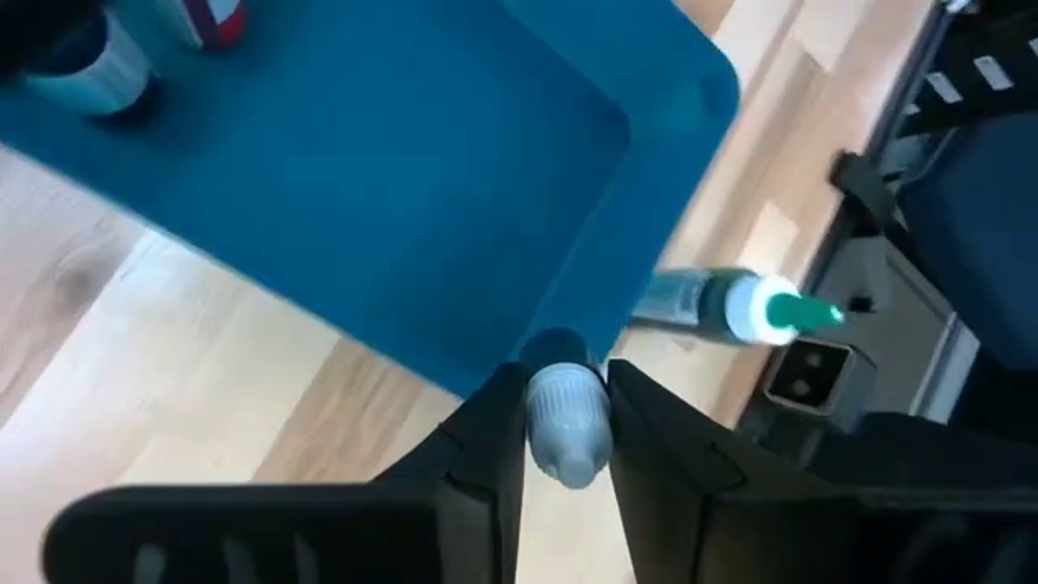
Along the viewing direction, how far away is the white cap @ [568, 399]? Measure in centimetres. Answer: 9.1 centimetres.
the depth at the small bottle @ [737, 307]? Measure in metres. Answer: 0.213 metres.
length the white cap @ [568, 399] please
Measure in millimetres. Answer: 22 millimetres.
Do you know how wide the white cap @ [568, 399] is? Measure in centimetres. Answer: 1.4 centimetres.
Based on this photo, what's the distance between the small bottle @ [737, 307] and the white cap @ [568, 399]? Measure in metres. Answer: 0.146 metres.
